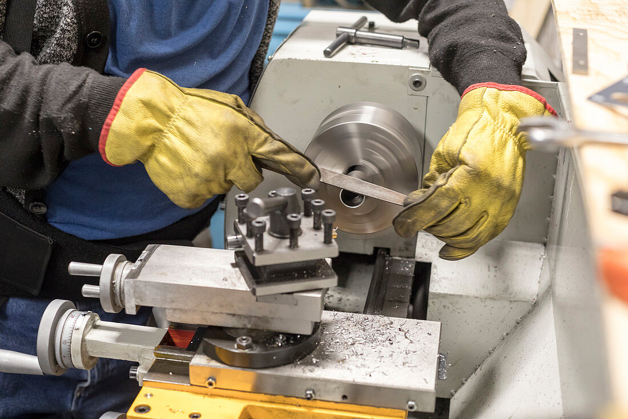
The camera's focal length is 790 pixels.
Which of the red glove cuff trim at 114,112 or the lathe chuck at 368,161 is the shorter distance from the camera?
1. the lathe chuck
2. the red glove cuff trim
2
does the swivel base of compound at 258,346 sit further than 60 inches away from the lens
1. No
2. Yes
1
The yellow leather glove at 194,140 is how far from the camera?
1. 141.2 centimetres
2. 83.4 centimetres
2
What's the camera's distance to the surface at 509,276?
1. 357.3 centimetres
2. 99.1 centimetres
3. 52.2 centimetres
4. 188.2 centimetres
2
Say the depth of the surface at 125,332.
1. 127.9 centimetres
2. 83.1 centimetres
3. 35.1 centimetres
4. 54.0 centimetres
2
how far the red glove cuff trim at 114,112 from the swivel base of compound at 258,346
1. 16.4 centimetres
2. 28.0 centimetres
2
